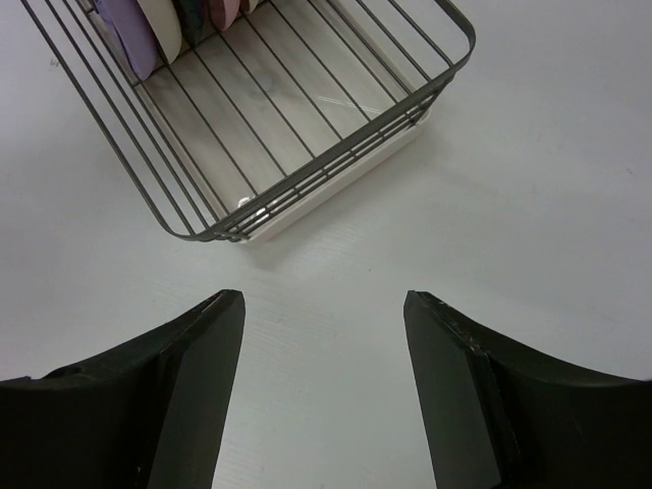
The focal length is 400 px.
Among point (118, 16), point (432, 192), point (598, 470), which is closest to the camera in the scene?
point (598, 470)

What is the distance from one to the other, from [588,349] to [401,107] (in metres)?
0.269

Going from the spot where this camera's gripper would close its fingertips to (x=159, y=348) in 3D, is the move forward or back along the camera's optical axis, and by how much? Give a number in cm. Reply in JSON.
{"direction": "back", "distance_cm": 6.1}

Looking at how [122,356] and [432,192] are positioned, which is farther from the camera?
[432,192]

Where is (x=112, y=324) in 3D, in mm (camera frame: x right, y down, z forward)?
(-207, 80, 393)

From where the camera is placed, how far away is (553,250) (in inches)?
14.59

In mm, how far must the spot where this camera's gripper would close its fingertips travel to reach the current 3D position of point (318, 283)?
235

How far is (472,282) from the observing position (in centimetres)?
37.1

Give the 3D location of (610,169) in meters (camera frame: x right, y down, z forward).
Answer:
(0.278, -0.071, 0.382)

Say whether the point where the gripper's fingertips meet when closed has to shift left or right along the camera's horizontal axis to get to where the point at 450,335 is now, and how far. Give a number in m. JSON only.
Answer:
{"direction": "right", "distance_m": 0.030}

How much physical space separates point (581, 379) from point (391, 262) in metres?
0.319

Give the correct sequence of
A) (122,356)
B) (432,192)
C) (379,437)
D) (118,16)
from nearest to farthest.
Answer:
1. (122,356)
2. (118,16)
3. (379,437)
4. (432,192)

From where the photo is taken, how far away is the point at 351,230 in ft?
1.285

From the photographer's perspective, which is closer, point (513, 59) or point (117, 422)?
point (117, 422)

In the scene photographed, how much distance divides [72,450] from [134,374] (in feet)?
0.053

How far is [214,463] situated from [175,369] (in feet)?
0.153

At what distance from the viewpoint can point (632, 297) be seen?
0.356 metres

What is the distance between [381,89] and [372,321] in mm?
235

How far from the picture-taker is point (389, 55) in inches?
16.63

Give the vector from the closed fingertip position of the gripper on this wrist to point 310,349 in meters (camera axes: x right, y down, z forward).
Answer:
(-0.011, 0.078, 0.222)

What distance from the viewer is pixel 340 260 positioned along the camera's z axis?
38.7 cm

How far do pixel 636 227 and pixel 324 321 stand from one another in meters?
0.303

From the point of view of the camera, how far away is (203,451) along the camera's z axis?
104mm

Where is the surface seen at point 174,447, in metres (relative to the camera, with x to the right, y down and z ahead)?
(-0.032, 0.044, 0.085)

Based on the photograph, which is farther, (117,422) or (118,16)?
(118,16)

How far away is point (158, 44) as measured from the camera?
350 mm

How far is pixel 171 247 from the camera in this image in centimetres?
40.4
